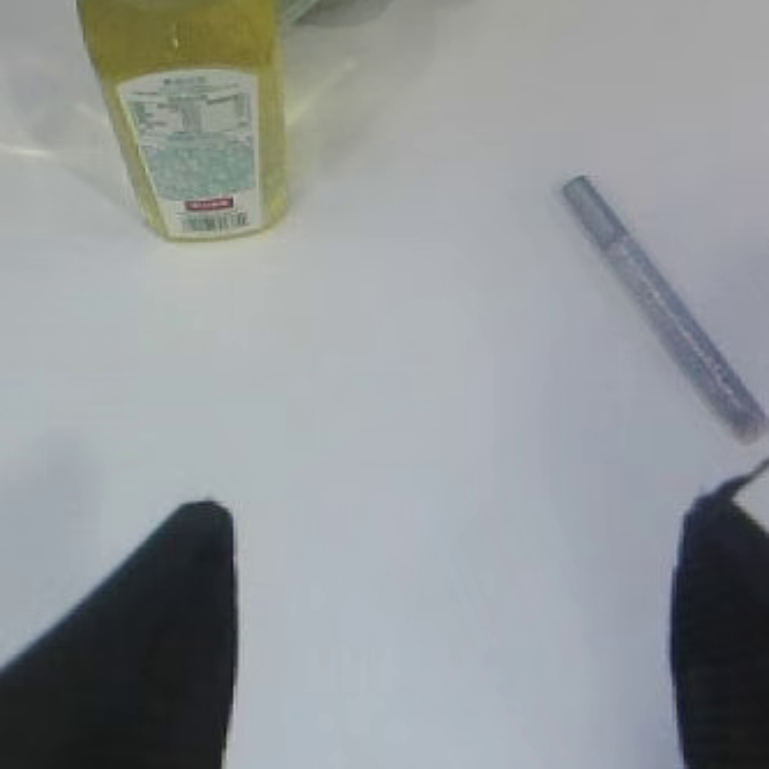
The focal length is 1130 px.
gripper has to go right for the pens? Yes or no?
Yes
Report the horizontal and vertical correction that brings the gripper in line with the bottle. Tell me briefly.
Just 3.1 in to the left and 1.0 in up.
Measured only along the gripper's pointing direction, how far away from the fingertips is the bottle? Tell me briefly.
The bottle: 9.2 in.
